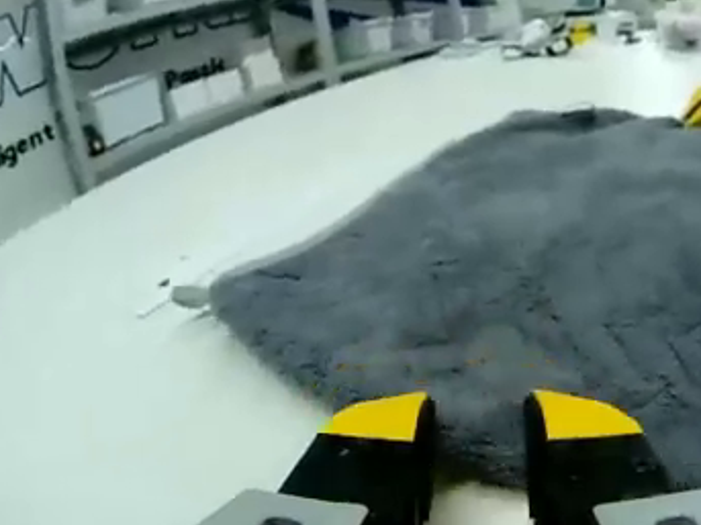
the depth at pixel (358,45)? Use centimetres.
approx. 285.4 centimetres
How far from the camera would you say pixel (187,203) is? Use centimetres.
approx. 45.7 centimetres
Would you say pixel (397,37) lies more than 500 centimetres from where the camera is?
no
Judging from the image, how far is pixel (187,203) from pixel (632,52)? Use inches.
approx. 37.6 inches
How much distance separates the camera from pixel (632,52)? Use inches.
approx. 29.3 inches
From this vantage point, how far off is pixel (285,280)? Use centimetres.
approx. 21.3 centimetres
